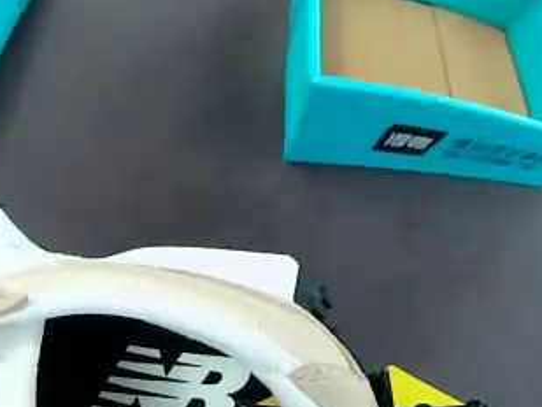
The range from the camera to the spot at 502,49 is 47.3 cm.
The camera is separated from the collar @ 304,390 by 7.1 cm.
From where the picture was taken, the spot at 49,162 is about 35.0 cm away.
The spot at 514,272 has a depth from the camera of 36.8 cm.
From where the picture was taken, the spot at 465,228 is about 37.7 cm away.
